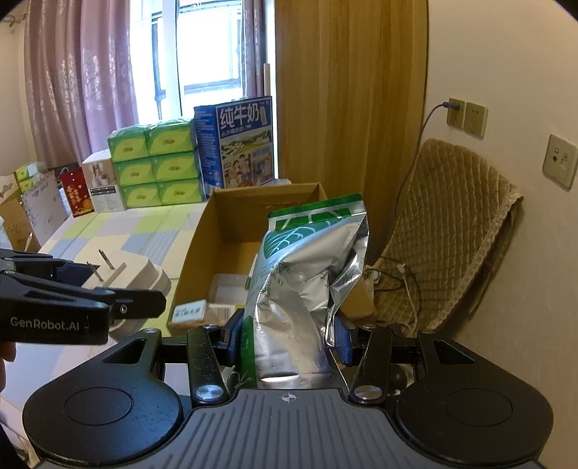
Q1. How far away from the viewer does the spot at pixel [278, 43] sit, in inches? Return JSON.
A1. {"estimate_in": 24.2}

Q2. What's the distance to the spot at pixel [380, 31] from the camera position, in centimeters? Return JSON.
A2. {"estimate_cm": 59.9}

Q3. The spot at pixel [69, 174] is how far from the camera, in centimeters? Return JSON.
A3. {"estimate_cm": 63.6}

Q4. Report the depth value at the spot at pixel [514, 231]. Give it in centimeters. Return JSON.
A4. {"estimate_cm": 46.2}

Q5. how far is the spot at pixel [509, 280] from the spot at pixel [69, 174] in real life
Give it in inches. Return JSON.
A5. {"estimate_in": 50.2}

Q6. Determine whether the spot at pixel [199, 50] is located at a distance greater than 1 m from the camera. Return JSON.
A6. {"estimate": true}

